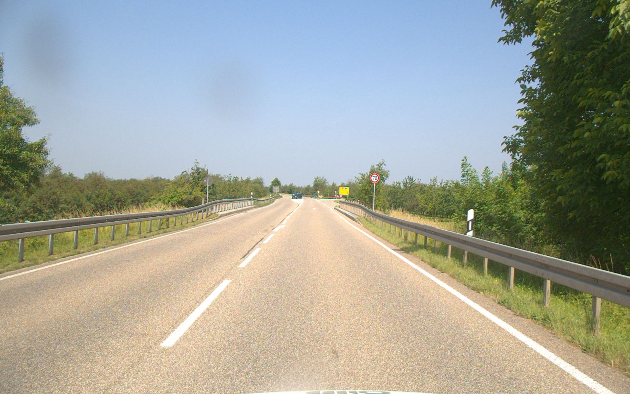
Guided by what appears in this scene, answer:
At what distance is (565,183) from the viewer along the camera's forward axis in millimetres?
11136

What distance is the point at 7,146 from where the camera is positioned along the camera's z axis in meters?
14.2

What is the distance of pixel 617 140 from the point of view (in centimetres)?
952

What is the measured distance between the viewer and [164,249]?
14473mm

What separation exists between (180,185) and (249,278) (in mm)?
58706

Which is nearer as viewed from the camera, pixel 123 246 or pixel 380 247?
pixel 123 246

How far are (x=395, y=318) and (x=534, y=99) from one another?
6.99m

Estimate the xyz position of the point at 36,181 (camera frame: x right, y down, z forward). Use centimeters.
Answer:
(-877, -35, 1639)

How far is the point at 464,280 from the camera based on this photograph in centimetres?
976

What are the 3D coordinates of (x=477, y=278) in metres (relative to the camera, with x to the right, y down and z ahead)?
(2.82, 1.46, 9.51)

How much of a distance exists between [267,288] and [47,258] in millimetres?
5980

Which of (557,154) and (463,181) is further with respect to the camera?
(463,181)

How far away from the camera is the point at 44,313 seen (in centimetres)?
662

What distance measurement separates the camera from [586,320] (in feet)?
25.1

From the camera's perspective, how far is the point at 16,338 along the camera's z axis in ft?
17.9

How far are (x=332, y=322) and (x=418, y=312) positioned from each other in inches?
53.2

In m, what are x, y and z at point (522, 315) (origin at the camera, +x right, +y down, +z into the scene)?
(2.68, 1.54, 7.03)

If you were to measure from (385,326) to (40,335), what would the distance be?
383 cm

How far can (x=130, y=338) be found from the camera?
219 inches

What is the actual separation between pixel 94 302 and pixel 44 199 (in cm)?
5552

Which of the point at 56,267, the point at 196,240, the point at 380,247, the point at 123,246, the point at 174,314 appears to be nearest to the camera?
the point at 174,314

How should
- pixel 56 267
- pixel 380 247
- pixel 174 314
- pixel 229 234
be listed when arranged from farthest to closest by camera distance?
1. pixel 229 234
2. pixel 380 247
3. pixel 56 267
4. pixel 174 314

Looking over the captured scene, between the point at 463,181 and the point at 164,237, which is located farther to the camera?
the point at 463,181
